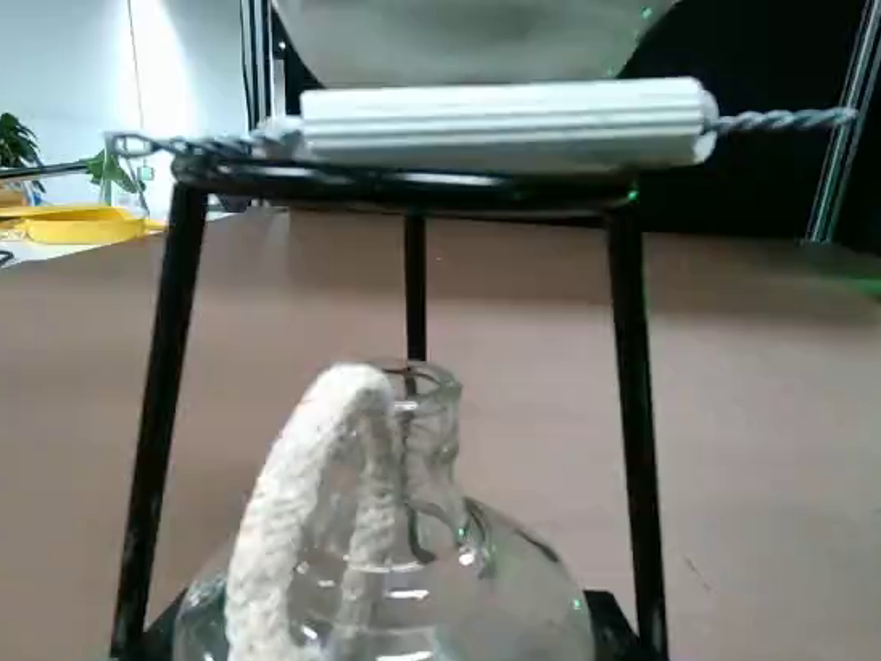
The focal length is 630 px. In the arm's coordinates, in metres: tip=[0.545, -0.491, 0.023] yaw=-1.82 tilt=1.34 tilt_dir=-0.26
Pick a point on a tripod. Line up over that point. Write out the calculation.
Tripod: at (416, 291)
Spot straight below the gripper: (403, 598)
Error right in the image ≈ -0.001 m
Error up in the image ≈ 0.072 m
Image right, in the arm's axes = (cos(yaw), sin(yaw)) = (cos(-1.82), sin(-1.82)) = (-0.247, -0.969)
Image up, in the arm's axes = (-sin(yaw), cos(yaw)) = (0.969, -0.247)
Move = error right × image right + error up × image up = -0.001 × (-0.247, -0.969) + 0.072 × (0.969, -0.247) = (0.070, -0.017) m
Target = tip + move = (0.545, -0.491) + (0.070, -0.017) = (0.615, -0.508) m
Length of the move = √(0.070² + (-0.017)²) = 0.072 m
Lined up already (within 0.02 m)? 0.072 ≥ 0.02, so no
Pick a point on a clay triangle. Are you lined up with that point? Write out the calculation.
Clay triangle: at (490, 123)
Spot straight below the gripper: (403, 598)
Error right in the image ≈ 0.014 m
Error up in the image ≈ -0.030 m (as if seen from straight overhead; perspective puts the point's pixel above the landing spot)
Image right, in the arm's axes = (cos(yaw), sin(yaw)) = (cos(-1.82), sin(-1.82)) = (-0.247, -0.969)
Image up, in the arm's axes = (-sin(yaw), cos(yaw)) = (0.969, -0.247)
Move = error right × image right + error up × image up = 0.014 × (-0.247, -0.969) + (-0.030) × (0.969, -0.247) = (-0.033, -0.006) m
Target = tip + move = (0.545, -0.491) + (-0.033, -0.006) = (0.512, -0.497) m
Length of the move = √((-0.033)² + (-0.006)²) = 0.034 m
Lined up (within 0.02 m)? 0.034 ≥ 0.02, so no
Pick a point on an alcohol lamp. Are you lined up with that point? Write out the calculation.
Alcohol lamp: at (385, 629)
Spot straight below the gripper: (403, 598)
Error right in the image ≈ -0.002 m
Error up in the image ≈ -0.030 m
Image right, in the arm's axes = (cos(yaw), sin(yaw)) = (cos(-1.82), sin(-1.82)) = (-0.247, -0.969)
Image up, in the arm's axes = (-sin(yaw), cos(yaw)) = (0.969, -0.247)
Move = error right × image right + error up × image up = -0.002 × (-0.247, -0.969) + (-0.030) × (0.969, -0.247) = (-0.029, 0.009) m
Target = tip + move = (0.545, -0.491) + (-0.029, 0.009) = (0.516, -0.482) m
Length of the move = √((-0.029)² + 0.009²) = 0.030 m
Lined up (within 0.02 m)? 0.030 ≥ 0.02, so no
